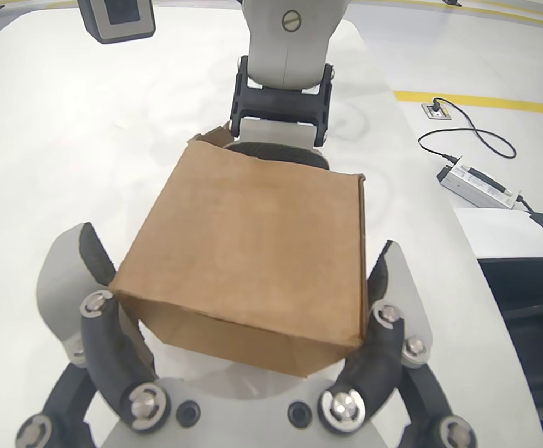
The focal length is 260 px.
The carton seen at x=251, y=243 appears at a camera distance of 94 millimeters.
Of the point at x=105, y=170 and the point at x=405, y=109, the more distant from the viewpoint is the point at x=405, y=109.
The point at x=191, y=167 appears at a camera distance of 116 millimeters.
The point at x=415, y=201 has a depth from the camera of 233 millimeters.
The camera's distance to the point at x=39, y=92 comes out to 269 millimeters.
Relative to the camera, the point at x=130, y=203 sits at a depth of 197 millimeters.
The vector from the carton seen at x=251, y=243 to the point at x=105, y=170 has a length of 188 millimeters.
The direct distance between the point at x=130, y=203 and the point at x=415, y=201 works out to 237 millimeters.
